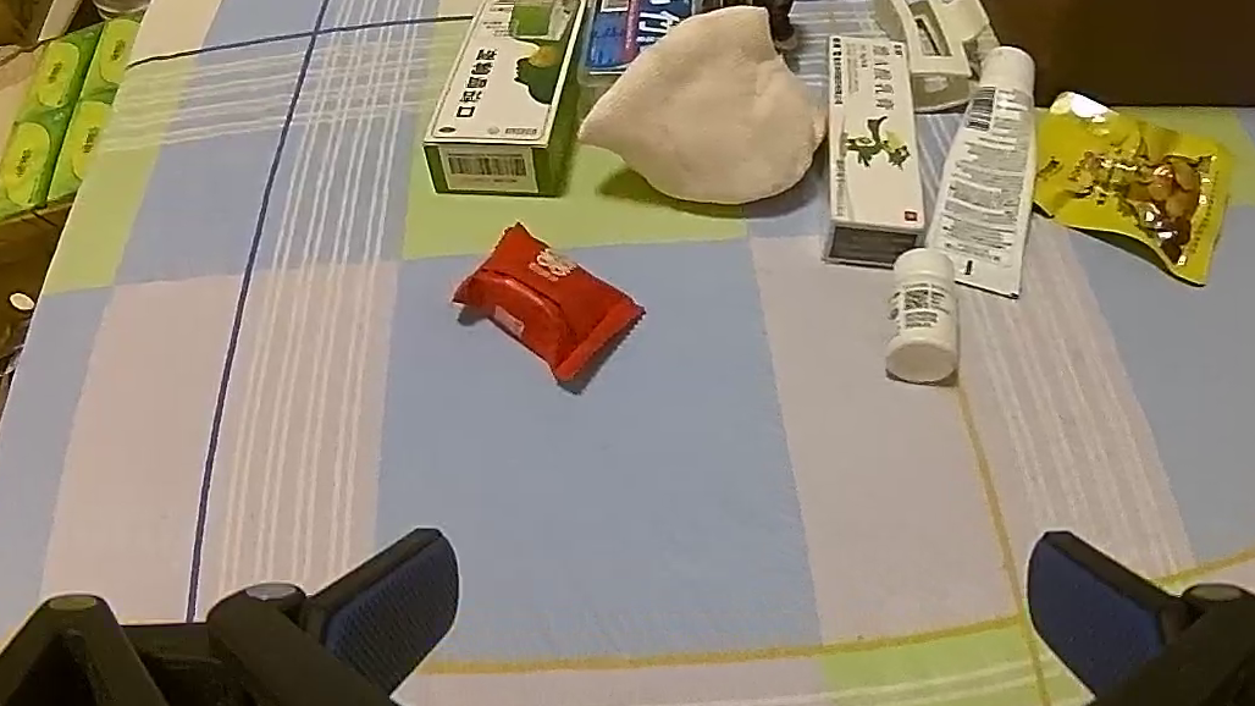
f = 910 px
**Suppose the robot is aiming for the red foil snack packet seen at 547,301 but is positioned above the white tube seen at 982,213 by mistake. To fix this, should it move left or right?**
Left

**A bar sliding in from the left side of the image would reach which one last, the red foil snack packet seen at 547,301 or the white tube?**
The white tube

